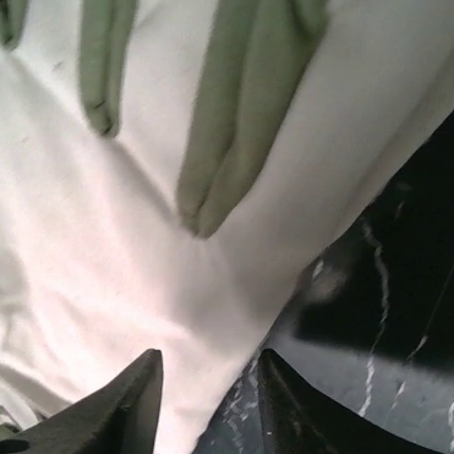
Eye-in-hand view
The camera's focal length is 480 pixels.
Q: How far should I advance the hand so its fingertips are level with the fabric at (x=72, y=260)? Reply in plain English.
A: Along the tool axis, the fabric at (x=72, y=260) sits beyond the tool tip by 1.3 in.
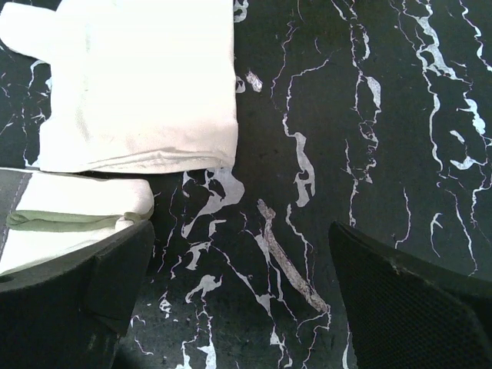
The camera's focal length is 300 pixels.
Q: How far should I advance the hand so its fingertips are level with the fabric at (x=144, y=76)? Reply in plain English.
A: Along the tool axis, the fabric at (x=144, y=76) sits beyond the tool tip by 4.5 in.
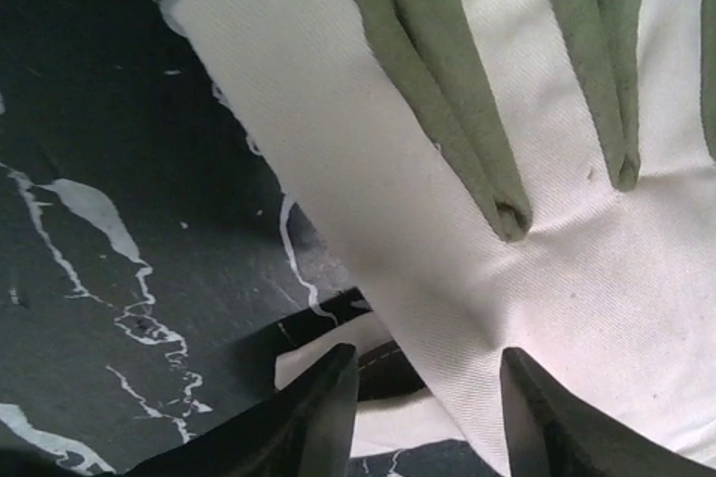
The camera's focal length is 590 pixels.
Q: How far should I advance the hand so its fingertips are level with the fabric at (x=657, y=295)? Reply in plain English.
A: Along the tool axis, the fabric at (x=657, y=295) sits beyond the tool tip by 1.1 in.
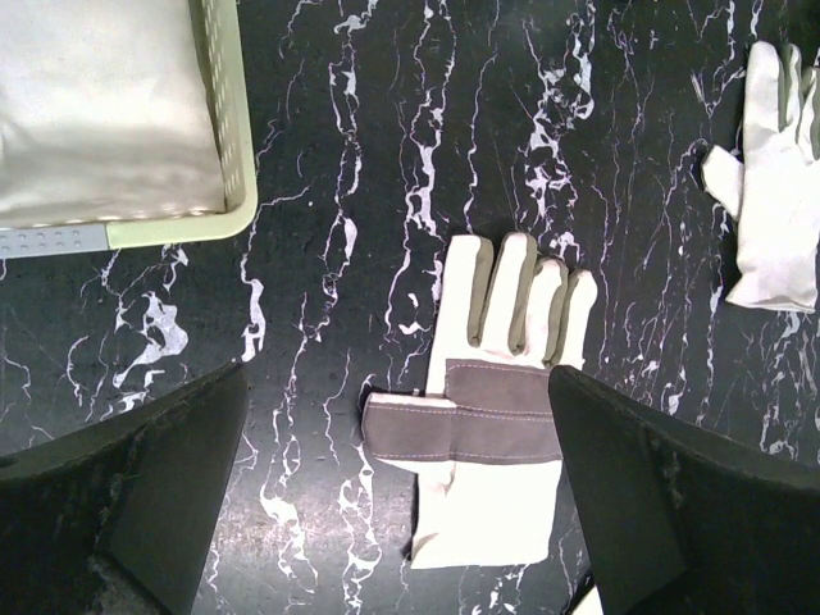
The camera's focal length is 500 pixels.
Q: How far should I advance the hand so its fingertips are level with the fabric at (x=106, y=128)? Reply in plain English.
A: Along the tool axis, the fabric at (x=106, y=128) sits beyond the tool tip by 6.2 in.
